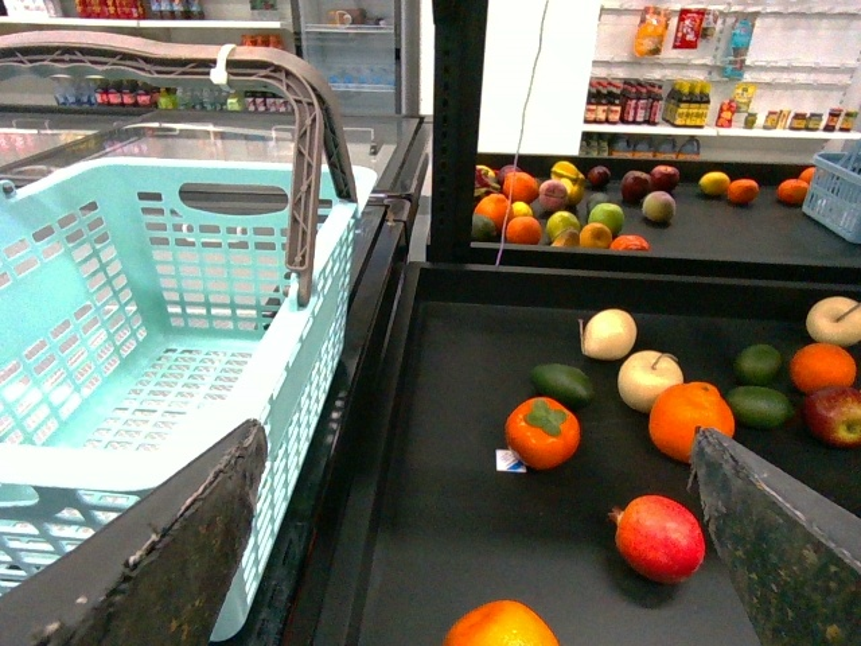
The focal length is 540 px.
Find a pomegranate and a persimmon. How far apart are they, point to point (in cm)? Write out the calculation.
Pomegranate: at (661, 537), depth ≈ 49.8 cm
Persimmon: at (544, 432), depth ≈ 62.0 cm
Difference across the image ≈ 11.3 cm
Depth difference = 62.0 - 49.8 = 12.2 cm
Distance = √(difference across the image² + depth difference²) = √(11.3² + 12.2²) = 16.6 cm
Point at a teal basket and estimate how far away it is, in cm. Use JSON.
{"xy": [148, 308], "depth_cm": 55.1}
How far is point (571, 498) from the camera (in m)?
0.602
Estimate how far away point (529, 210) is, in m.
1.357
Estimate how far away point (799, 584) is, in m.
0.076
